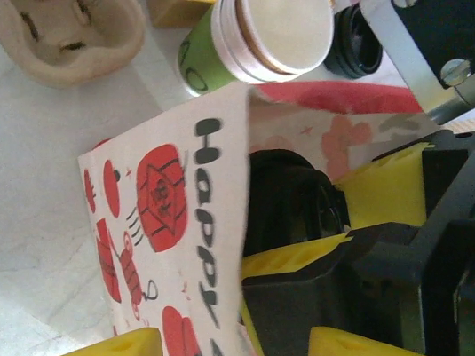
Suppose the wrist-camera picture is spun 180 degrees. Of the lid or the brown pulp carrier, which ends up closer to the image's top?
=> the lid
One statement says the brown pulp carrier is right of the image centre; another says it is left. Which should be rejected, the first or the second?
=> the first
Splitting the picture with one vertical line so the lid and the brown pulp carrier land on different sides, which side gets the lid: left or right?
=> right
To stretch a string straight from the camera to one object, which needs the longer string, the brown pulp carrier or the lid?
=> the brown pulp carrier
